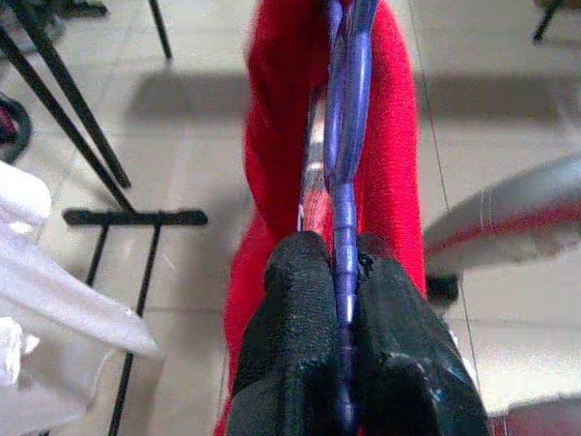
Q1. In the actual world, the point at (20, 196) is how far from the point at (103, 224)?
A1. Straight-line distance, the point at (20, 196) to the point at (103, 224): 60.8 cm.

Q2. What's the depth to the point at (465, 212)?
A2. Along the camera's viewing axis, the point at (465, 212) is 48.5 cm out.

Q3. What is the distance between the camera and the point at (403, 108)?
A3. The point at (403, 108) lies at roughly 10.9 cm from the camera.

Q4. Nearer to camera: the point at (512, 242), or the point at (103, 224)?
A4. Between the point at (512, 242) and the point at (103, 224), the one that comes first in depth is the point at (512, 242).

